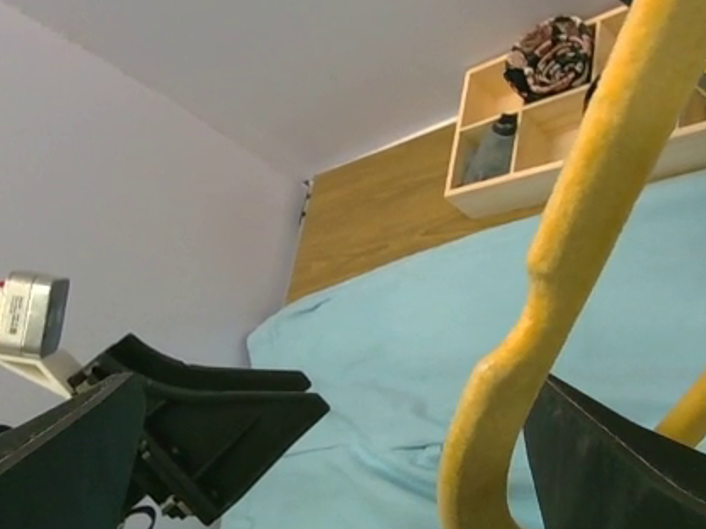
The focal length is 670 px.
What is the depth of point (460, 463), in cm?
11.7
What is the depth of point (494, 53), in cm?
70.2
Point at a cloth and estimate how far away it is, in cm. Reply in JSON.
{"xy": [548, 62], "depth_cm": 64.7}
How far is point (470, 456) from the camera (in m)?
0.116
